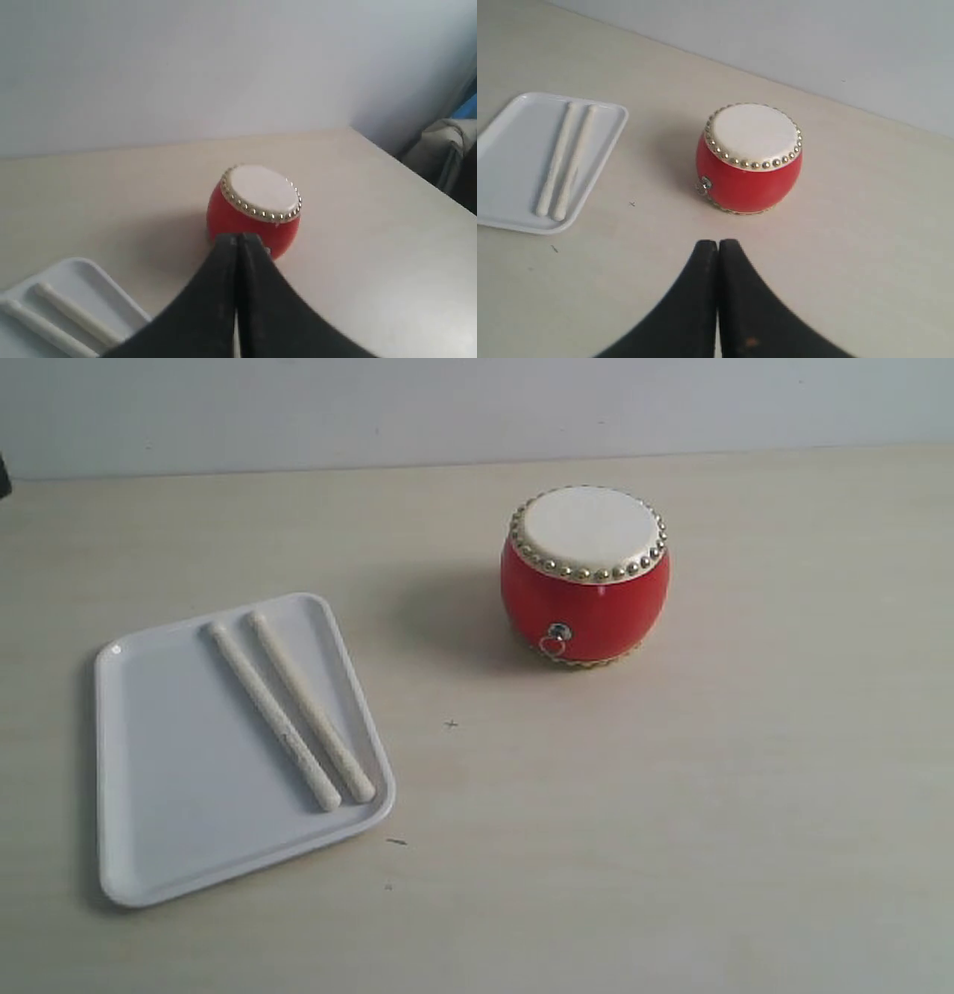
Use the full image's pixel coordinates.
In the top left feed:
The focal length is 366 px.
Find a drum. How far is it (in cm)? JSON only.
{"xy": [255, 206], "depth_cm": 48.7}
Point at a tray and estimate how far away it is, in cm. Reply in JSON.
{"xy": [83, 279], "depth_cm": 45.0}
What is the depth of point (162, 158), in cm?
71.2
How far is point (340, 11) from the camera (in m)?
0.770
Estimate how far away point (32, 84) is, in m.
0.507
